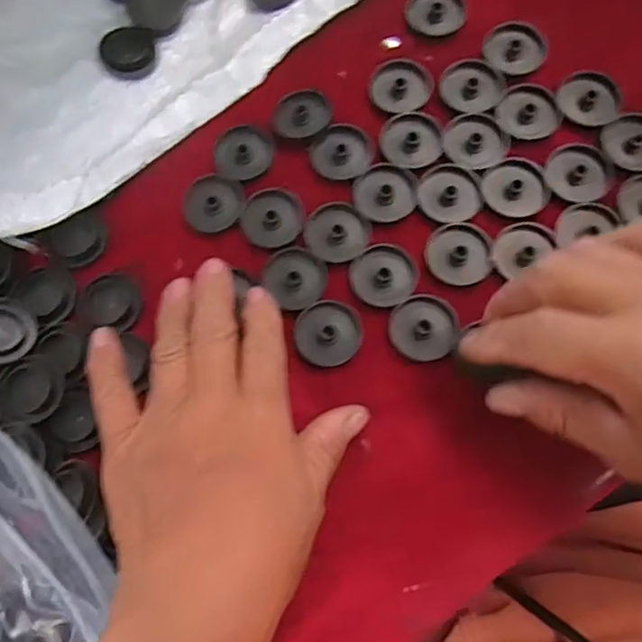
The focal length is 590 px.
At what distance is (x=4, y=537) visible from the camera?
0.270 m

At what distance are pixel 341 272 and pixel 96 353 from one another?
0.124 m

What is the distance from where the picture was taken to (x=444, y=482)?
0.909 ft

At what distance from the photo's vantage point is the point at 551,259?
0.763ft

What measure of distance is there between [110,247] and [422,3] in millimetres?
223

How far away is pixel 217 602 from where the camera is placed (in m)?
0.205

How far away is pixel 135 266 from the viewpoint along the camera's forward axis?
1.034 ft

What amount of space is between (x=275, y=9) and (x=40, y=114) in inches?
5.83

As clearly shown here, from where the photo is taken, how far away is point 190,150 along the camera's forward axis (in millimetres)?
331

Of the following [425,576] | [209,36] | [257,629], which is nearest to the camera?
[257,629]

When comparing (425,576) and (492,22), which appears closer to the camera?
(425,576)

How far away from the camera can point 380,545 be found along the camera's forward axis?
0.276 m

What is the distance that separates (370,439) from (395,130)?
166 mm

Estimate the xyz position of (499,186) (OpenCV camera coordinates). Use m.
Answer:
(0.094, -0.071, 0.312)

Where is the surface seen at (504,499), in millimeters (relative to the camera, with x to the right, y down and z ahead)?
(84, 82, 271)

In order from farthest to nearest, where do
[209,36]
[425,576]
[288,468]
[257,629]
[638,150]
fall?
[209,36] → [638,150] → [425,576] → [288,468] → [257,629]

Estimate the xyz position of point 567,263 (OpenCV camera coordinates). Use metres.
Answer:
(0.094, -0.022, 0.227)

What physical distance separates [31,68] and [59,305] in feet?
0.458

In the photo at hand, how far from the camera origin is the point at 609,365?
0.202 metres

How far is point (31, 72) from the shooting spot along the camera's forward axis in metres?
0.336

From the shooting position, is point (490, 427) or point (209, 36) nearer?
point (490, 427)

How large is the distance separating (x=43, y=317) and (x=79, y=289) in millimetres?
23

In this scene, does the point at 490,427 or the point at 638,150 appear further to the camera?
the point at 638,150
